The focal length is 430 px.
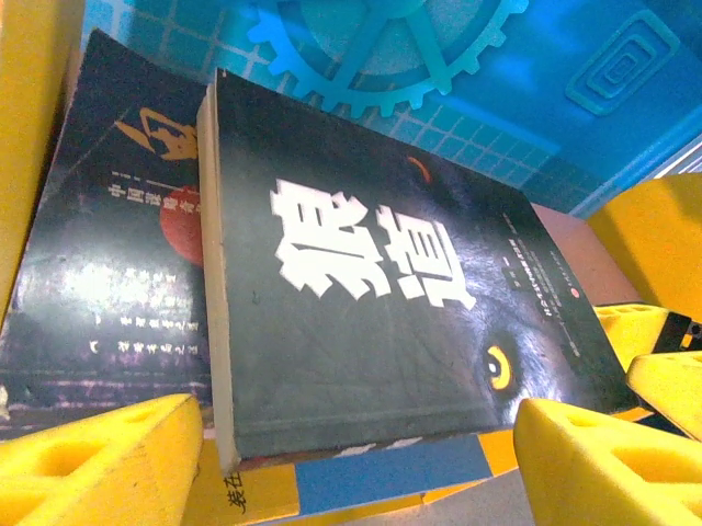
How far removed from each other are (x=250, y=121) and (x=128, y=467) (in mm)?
133

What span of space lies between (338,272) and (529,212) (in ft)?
0.554

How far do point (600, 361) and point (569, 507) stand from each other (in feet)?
0.554

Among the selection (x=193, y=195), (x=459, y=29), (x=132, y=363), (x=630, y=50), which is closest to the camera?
(x=132, y=363)

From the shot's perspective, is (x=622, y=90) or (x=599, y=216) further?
(x=622, y=90)

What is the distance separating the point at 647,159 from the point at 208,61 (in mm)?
696

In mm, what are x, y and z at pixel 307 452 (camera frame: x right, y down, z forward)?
(-11, 49, 110)

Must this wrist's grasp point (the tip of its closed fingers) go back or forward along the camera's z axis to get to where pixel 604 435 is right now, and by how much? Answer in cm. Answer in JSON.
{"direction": "back", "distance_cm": 2.2}

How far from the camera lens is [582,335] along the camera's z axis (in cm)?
21.8

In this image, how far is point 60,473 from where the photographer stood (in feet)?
0.230

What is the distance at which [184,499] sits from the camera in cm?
8.7

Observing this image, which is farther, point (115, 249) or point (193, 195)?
point (193, 195)

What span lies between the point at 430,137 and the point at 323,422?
483 millimetres

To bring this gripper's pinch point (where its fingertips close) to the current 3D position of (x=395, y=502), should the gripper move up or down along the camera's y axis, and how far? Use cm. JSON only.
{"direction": "down", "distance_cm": 29.5}

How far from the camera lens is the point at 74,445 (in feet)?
0.230

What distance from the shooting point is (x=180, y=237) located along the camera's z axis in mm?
142

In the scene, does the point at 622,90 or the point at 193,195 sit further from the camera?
the point at 622,90

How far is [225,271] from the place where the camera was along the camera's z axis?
0.407 feet

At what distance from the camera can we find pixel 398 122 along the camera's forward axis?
0.508m

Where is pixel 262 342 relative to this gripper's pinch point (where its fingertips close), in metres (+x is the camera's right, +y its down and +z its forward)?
(-0.026, -0.012, 0.025)

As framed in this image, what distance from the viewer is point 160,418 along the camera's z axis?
0.255 feet

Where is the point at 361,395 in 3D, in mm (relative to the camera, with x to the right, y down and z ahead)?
(3, 40, 127)

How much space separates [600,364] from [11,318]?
23.8 cm

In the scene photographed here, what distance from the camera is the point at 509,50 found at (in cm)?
46.9

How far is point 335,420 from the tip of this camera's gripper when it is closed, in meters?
0.027

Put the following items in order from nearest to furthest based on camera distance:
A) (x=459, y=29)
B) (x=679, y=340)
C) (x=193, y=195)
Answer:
(x=193, y=195) → (x=679, y=340) → (x=459, y=29)

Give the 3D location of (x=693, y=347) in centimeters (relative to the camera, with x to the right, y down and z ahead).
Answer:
(20.5, 5.1, 25.3)
